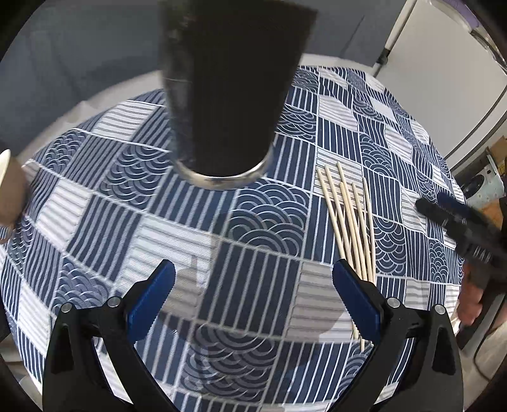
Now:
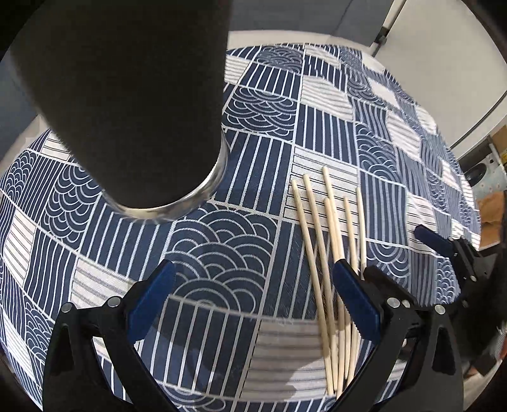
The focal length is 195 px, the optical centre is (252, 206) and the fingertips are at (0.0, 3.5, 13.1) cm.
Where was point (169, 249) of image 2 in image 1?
[235, 208]
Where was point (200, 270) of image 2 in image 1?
[258, 223]
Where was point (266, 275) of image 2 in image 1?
[305, 229]
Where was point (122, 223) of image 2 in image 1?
[194, 189]
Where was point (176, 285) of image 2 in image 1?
[240, 234]
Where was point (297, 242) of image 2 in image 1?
[323, 209]
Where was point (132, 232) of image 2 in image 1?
[204, 195]
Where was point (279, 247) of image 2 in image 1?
[312, 211]
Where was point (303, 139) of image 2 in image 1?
[322, 142]
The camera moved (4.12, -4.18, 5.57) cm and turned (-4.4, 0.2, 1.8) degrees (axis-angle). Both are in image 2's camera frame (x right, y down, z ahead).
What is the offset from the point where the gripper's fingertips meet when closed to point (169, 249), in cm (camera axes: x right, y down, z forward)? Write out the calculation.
Match in image 1: (235, 208)
Lens distortion: too large to triangulate
Depth by eye ≈ 12.5 cm
Right of the camera ≈ -5.9 cm
Down from the camera ≈ 3.0 cm
From the fingertips = (right, down, depth) - fingertips = (-5.9, 3.0, 12.5) - (0.0, 3.5, 13.1) = (-5.9, -0.5, -0.6) cm
Between the fingers? no
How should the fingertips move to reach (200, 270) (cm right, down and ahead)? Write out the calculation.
Match in image 1: (258, 223)
Lens distortion: small
Without the rotation = (258, 223) rotated by (4.4, -0.2, -1.8) degrees = (258, 208)
Parallax in y = 208 - 270 = -62 px
Pixels from centre = 208 - 206 = 2 px
Depth = (focal length * move down - pixels from centre * move ahead) / parallax = (195 * (-4.18) - 2 * 5.57) / (-62) = (-815.1 - 11.14) / (-62) = -826.24 / (-62) = 13.3 cm
Right of the camera ≈ -3.8 cm
Down from the camera ≈ 4.6 cm
From the fingertips = (right, down, depth) - fingertips = (-3.8, 4.6, 13.3) - (0.0, 3.5, 13.1) = (-3.8, 1.1, 0.2) cm
Between the fingers? maybe
